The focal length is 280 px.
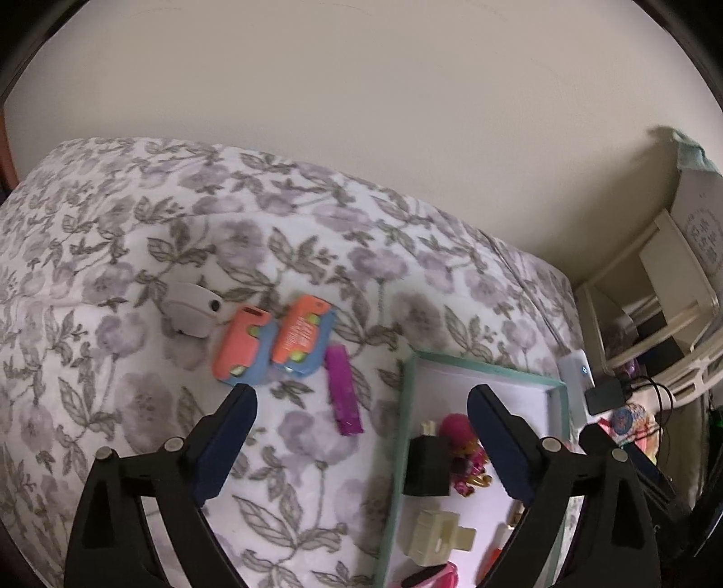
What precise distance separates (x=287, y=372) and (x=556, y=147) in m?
0.468

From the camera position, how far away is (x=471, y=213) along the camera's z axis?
1.363 feet

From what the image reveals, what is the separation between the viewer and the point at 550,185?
1.112 feet

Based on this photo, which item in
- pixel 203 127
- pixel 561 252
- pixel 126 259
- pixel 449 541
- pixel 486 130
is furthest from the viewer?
pixel 561 252

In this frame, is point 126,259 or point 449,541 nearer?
point 449,541

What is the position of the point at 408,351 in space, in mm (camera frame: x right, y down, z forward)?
(48, 40, 273)

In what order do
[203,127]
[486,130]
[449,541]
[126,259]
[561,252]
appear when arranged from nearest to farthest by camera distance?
1. [449,541]
2. [126,259]
3. [486,130]
4. [203,127]
5. [561,252]

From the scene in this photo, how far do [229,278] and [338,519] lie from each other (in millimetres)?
242

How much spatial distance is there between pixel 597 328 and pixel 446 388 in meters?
0.419

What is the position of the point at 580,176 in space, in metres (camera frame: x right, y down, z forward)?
(0.359, -0.219, 0.305)

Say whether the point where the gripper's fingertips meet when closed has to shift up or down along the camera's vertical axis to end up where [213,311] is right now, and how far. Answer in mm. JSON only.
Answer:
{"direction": "up", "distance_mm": 35}

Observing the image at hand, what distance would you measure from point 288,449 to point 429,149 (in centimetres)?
40.6

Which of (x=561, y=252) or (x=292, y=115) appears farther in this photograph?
(x=561, y=252)

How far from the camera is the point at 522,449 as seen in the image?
67 mm

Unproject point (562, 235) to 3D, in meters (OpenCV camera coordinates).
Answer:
(0.379, -0.141, 0.407)

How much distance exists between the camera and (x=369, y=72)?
0.262m

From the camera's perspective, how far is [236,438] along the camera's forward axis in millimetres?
88

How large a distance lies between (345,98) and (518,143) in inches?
10.03

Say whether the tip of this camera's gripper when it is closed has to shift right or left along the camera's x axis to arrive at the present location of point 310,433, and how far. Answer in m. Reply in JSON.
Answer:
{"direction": "left", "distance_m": 0.041}

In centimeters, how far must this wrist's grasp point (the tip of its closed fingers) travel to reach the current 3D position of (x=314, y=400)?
11.0

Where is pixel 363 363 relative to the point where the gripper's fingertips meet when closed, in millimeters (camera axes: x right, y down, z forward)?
(3, 14, 123)

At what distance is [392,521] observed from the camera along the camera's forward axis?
0.170 m

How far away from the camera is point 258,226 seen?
0.945 ft

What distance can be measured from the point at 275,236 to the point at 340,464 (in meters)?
0.239

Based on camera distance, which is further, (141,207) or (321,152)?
(321,152)

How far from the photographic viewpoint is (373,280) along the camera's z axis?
11.90 inches

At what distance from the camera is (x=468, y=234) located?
1.311 feet
